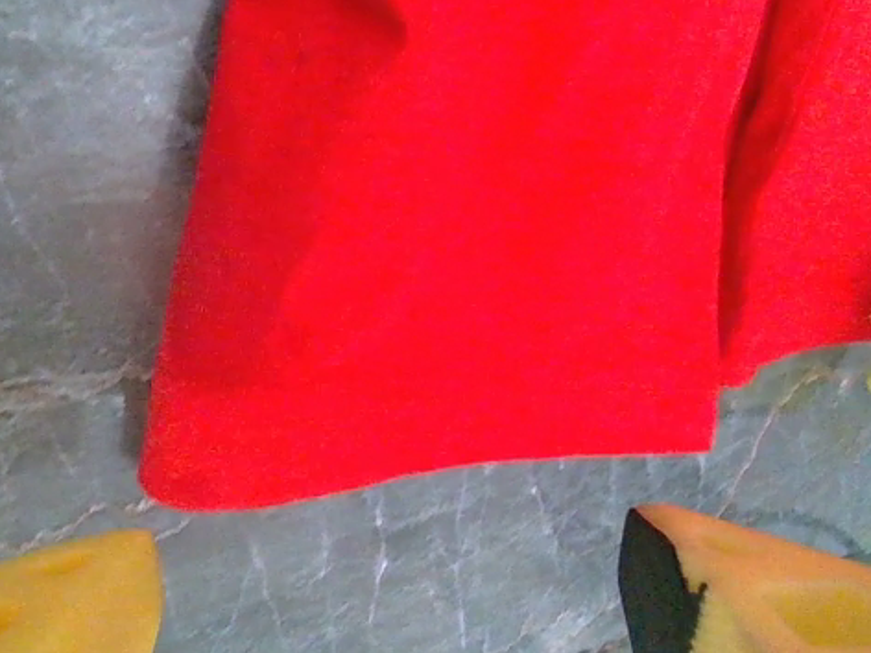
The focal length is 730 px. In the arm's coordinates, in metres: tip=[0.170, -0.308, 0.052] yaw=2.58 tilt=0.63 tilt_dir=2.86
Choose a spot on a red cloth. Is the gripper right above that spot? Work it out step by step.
Red cloth: pixel (569, 128)
Where the gripper would land: (275, 444)
Error right in the image ≈ 0.060 m
Error up in the image ≈ 0.048 m
Image right, in the arm's axes = (cos(yaw), sin(yaw)) = (cos(2.58), sin(2.58)) = (-0.846, 0.533)
Image up, in the arm's axes = (-sin(yaw), cos(yaw)) = (-0.533, -0.846)
Move = error right × image right + error up × image up = 0.060 × (-0.846, 0.533) + 0.048 × (-0.533, -0.846) = (-0.076, -0.009) m
Target = tip + move = (0.170, -0.308) + (-0.076, -0.009) = (0.094, -0.317) m
Distance to move = √((-0.076)² + (-0.009)²) = 0.077 m
Lined up (within 0.02 m)? 0.077 ≥ 0.02, so no
